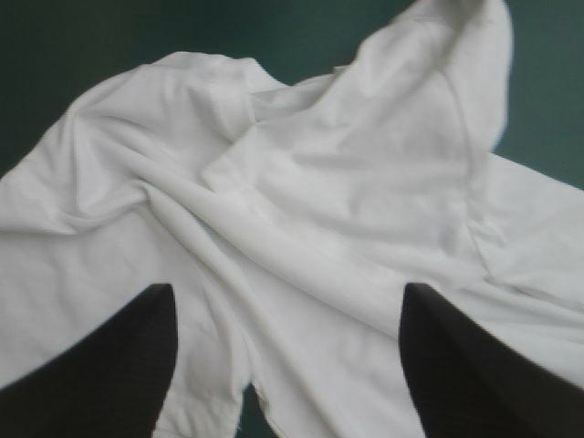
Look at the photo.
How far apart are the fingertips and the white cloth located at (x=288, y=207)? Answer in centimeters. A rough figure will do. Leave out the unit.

19

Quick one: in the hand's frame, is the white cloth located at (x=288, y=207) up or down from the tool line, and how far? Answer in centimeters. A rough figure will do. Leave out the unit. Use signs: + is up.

-4

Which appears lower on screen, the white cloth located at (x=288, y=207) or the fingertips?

the fingertips

